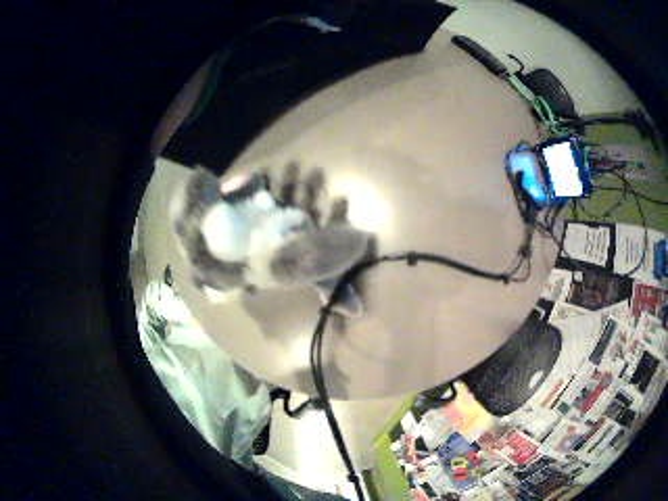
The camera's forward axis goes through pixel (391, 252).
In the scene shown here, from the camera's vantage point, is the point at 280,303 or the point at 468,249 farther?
the point at 468,249

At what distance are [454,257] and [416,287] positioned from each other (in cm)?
6.4

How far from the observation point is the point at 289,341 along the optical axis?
6.74 inches

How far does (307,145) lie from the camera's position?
14.9cm

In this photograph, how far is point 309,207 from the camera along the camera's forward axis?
0.16 meters

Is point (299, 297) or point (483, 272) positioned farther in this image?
point (483, 272)

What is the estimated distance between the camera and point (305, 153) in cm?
15.0

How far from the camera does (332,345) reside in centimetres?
18.7

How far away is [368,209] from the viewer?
0.18 meters

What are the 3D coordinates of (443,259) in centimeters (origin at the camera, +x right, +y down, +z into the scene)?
(6.5, 0.9, 20.6)

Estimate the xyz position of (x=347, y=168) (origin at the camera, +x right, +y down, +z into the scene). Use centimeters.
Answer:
(-4.7, -9.1, 16.6)

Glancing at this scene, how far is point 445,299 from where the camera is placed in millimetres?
223

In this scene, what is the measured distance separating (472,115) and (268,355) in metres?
0.48

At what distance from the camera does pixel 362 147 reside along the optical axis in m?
0.17

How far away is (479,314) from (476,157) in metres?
0.25

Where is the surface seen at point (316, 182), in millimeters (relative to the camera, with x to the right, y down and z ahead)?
(-79, -73, 158)

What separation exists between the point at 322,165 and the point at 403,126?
113mm

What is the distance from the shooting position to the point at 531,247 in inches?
10.65

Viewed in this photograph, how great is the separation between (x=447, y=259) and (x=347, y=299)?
0.13 metres

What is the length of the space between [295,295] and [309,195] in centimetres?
11.1

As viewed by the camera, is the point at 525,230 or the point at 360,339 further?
the point at 525,230
